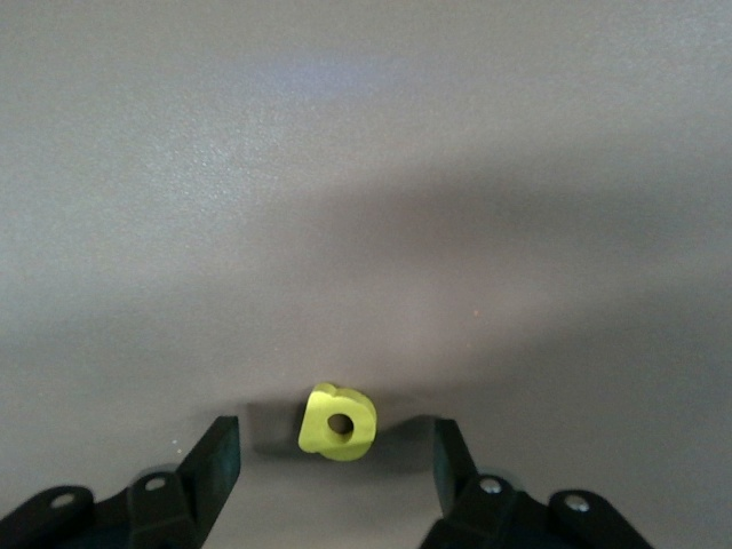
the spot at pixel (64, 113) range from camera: 14.4cm
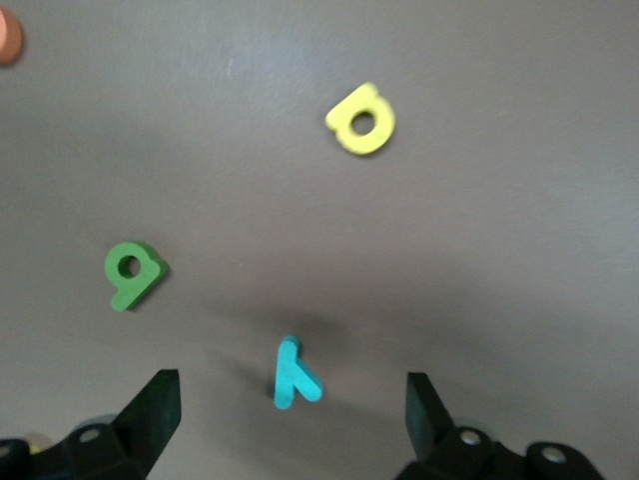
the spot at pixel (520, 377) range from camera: 18.4cm
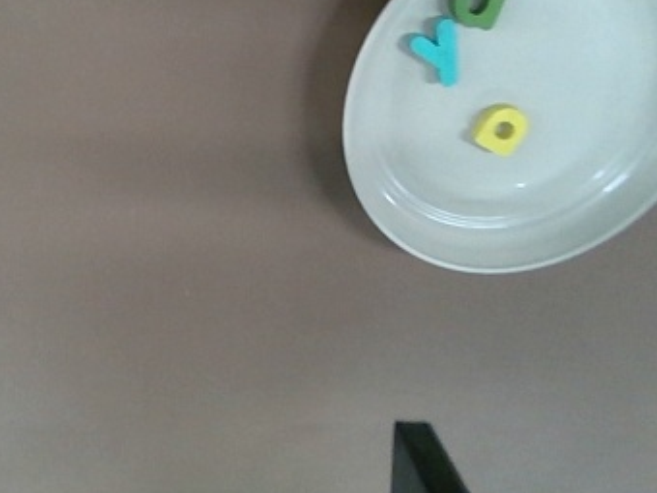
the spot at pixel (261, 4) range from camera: 34.8cm
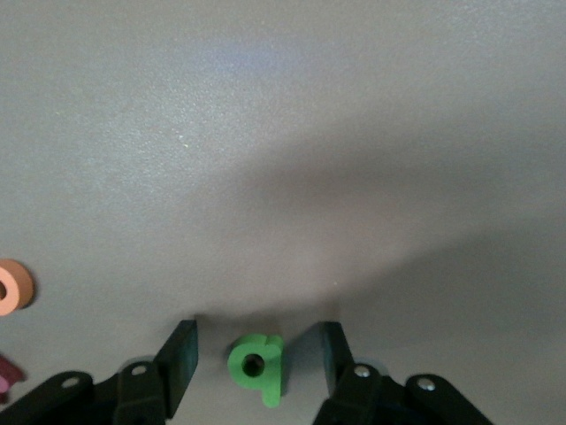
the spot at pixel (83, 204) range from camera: 15.3cm
